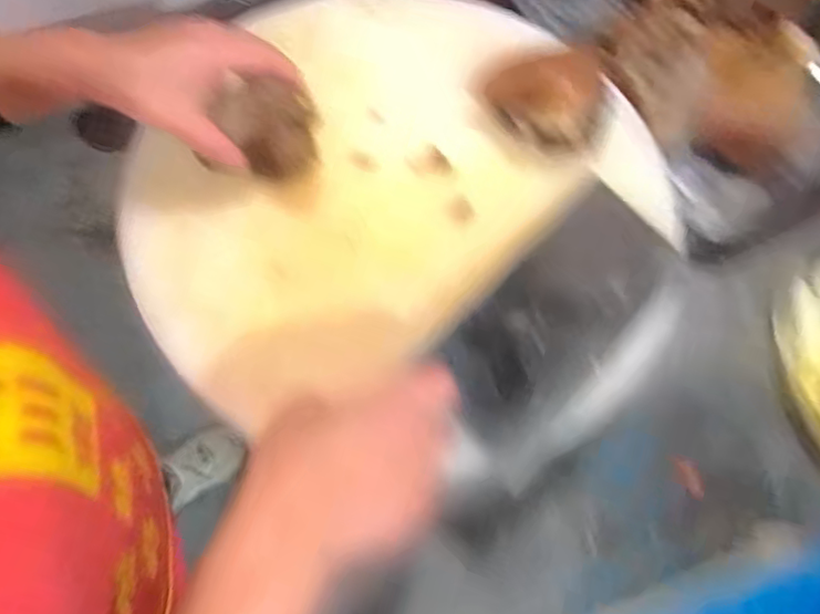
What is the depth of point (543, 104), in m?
0.413
